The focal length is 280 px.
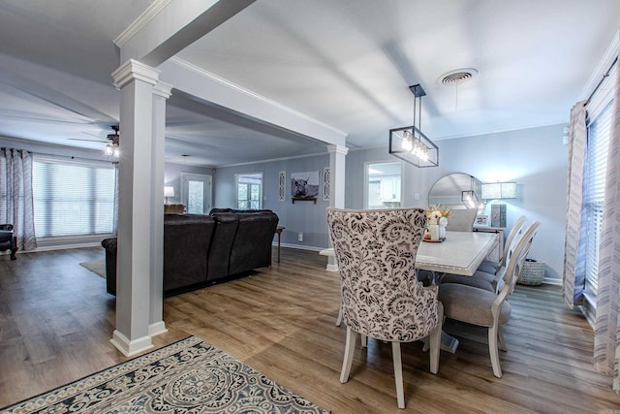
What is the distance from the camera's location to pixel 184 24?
5.14 ft

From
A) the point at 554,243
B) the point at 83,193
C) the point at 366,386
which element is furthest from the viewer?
the point at 83,193

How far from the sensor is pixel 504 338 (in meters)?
2.17

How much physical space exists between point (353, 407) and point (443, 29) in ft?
8.03

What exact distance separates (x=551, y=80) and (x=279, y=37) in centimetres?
266

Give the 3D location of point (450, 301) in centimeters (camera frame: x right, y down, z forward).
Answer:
(94, 63, 184)

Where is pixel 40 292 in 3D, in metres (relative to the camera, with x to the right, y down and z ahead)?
(-3.18, 1.00, 3.24)

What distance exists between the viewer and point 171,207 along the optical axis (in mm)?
6430

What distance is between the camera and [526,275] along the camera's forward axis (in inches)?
150

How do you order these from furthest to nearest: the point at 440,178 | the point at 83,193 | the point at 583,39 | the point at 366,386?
the point at 83,193
the point at 440,178
the point at 583,39
the point at 366,386

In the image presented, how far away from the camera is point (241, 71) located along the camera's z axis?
257cm

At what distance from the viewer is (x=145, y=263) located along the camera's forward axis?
6.60ft

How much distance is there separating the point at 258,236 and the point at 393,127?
269 cm

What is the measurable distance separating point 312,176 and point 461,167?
3.17m

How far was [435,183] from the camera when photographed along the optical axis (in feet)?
16.1

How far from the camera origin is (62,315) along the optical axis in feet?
8.54

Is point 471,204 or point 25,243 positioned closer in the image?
point 471,204

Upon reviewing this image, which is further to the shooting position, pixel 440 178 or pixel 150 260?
pixel 440 178

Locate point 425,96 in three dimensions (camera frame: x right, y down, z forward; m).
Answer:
(1.30, -1.24, 3.09)

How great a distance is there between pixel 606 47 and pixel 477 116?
1658 millimetres

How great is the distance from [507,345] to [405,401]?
118cm

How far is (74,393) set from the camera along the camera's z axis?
1561mm
